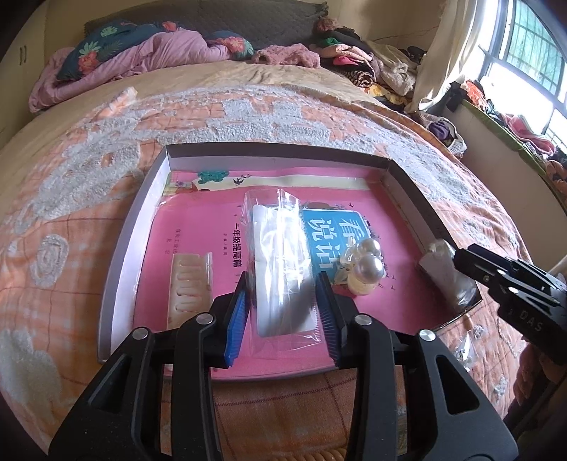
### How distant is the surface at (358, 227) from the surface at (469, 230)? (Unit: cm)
22cm.

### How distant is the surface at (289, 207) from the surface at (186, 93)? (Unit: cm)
55cm.

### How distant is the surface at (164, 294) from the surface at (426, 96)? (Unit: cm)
180cm.

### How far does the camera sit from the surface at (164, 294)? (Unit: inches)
6in.

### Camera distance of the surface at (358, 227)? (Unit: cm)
22cm.

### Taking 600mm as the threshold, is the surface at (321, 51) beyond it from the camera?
Yes.

